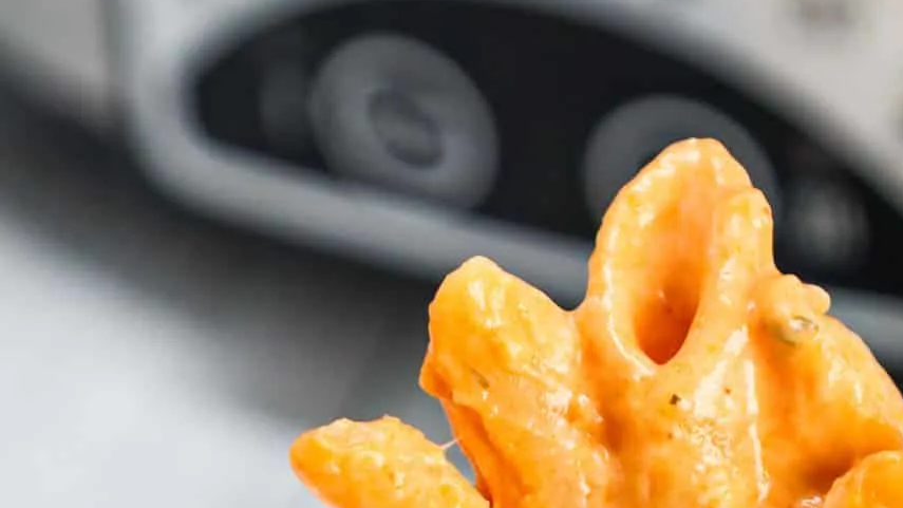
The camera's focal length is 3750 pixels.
Query: I'd like to know which is nearer the camera: point (45, 225) or the black control panel.
Result: black control panel
Query: What's the camera depth reading for the control panel button at (658, 133), in cm? Just the number.
Result: 43.3
Query: Estimate the distance between the camera and point (278, 43). Report lengths in cm. Just the number.
Result: 44.5
